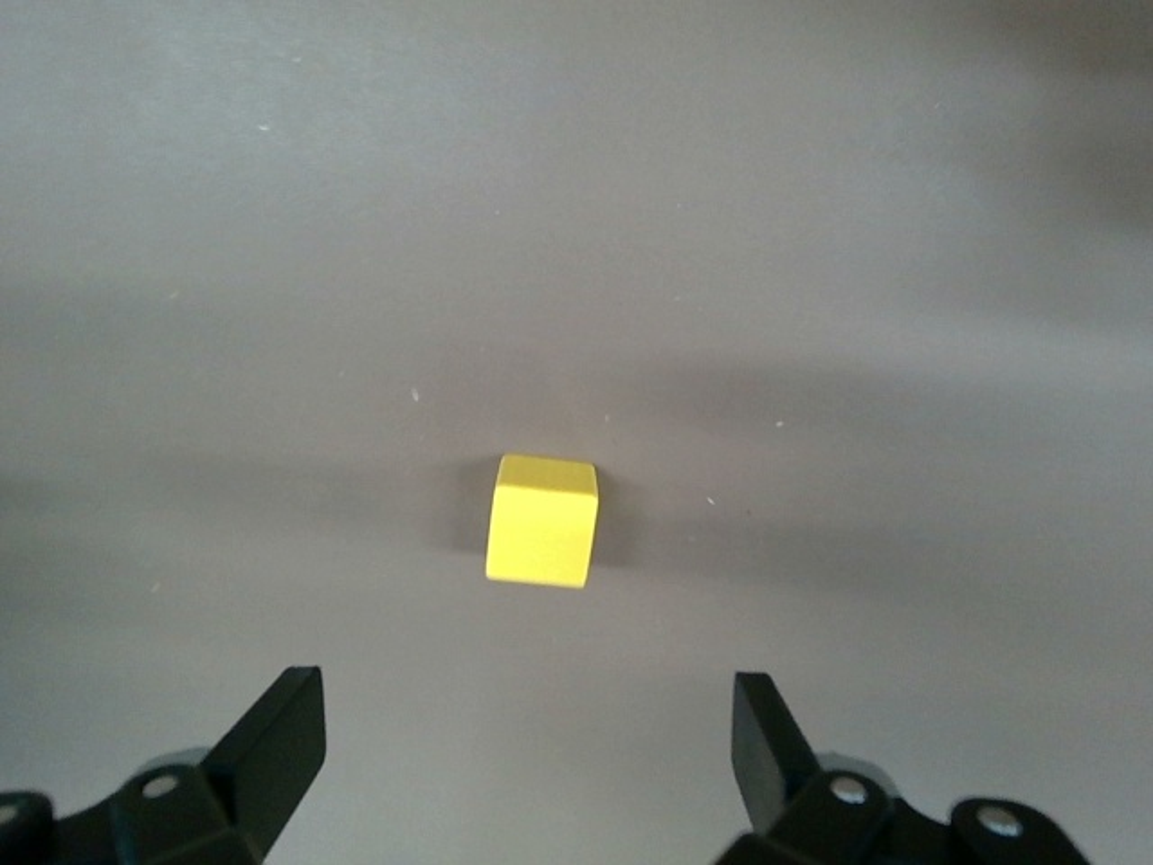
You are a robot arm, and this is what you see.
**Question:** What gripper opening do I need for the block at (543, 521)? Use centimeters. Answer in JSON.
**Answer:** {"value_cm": 5.1}

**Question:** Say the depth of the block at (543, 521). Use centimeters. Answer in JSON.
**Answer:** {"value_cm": 33.5}

